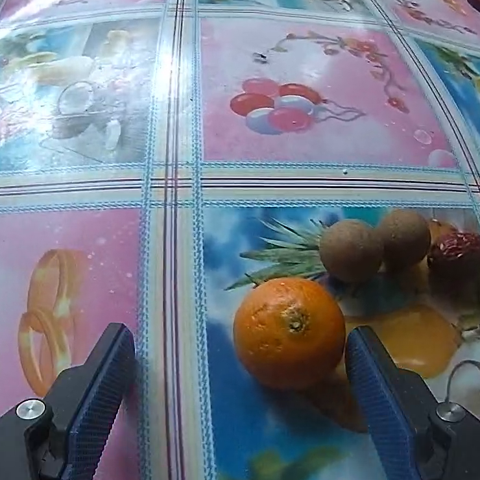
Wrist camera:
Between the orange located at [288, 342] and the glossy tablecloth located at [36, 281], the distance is four inches.
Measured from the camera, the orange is four inches away.
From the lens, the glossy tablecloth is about five inches away.
